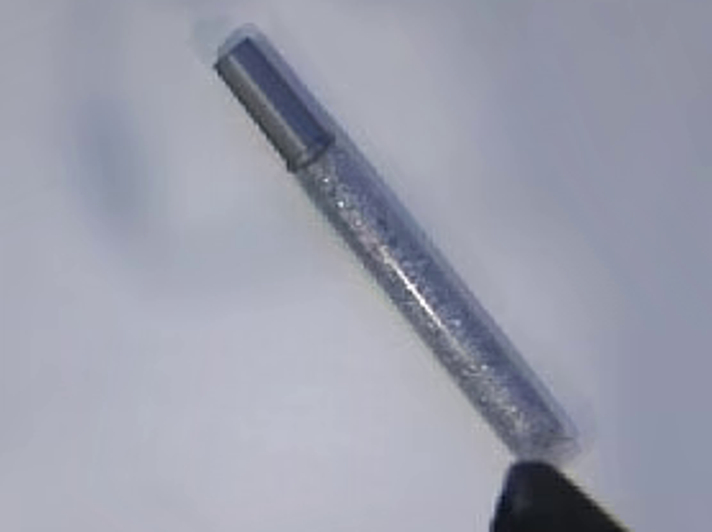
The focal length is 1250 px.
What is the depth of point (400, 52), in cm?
30.2
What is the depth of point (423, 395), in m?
0.32
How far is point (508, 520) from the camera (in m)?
0.11
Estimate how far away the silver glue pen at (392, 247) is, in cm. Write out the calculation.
Actual size: about 13.1 cm
Edges: (228, 40), (560, 459)
Size in the image = sqrt((560 - 228)^2 + (459 - 40)^2) = 535 px
Depth = focal length * actual size / size in the image = 1250 * 13.1 / 535 = 30.6 cm
